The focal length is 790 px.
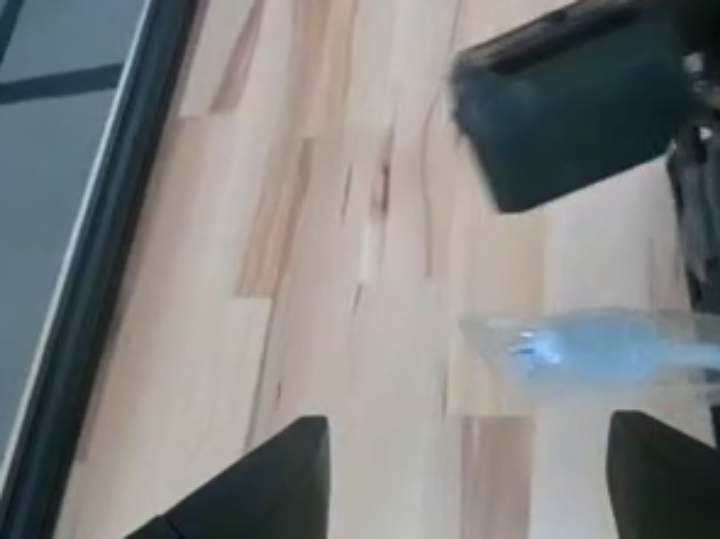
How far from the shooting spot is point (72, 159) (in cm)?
187.2

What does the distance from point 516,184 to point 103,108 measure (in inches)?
75.89

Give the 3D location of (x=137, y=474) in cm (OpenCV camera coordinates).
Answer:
(-10.4, 9.7, 37.6)

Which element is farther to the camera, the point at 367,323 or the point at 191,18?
the point at 191,18

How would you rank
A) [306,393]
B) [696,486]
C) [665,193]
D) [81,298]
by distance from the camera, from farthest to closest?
[81,298], [306,393], [665,193], [696,486]

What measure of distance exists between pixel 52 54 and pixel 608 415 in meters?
2.09

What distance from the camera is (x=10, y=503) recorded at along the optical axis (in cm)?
37.7

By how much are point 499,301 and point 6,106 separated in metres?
2.02

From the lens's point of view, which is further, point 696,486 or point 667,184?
point 667,184

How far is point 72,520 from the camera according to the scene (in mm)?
379

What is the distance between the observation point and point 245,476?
0.08m

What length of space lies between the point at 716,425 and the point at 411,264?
151mm

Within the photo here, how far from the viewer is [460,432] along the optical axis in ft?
1.06

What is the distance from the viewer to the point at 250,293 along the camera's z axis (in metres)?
0.40

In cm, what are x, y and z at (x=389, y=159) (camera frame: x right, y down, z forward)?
(1.5, -5.5, 39.9)

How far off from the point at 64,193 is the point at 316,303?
1.60 meters

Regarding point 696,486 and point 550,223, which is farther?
point 550,223

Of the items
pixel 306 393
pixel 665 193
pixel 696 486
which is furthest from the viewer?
pixel 306 393

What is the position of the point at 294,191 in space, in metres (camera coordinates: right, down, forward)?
(-0.033, -0.040, 0.415)

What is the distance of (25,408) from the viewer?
1.309 feet

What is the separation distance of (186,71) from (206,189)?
0.302ft

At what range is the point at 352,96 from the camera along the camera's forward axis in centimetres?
42.8

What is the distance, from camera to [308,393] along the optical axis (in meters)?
0.36
